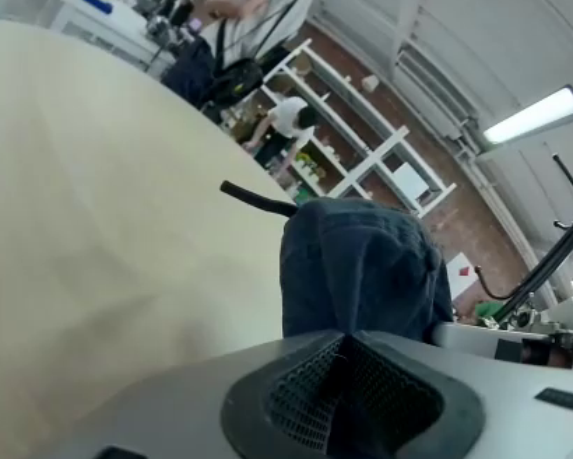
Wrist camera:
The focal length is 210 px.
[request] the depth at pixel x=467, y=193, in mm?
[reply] 2555mm
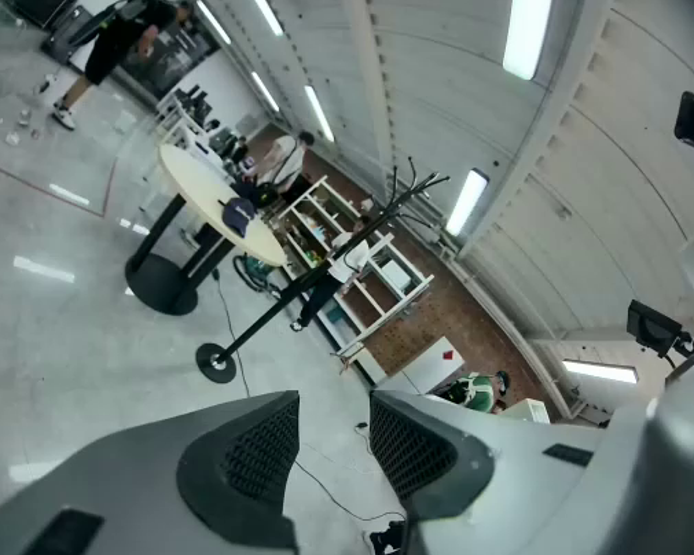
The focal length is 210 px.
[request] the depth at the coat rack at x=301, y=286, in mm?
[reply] 1095mm
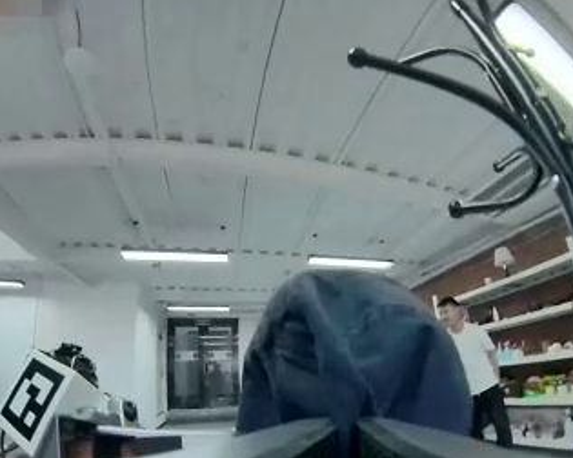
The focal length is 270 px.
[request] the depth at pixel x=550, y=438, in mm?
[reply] 1279mm
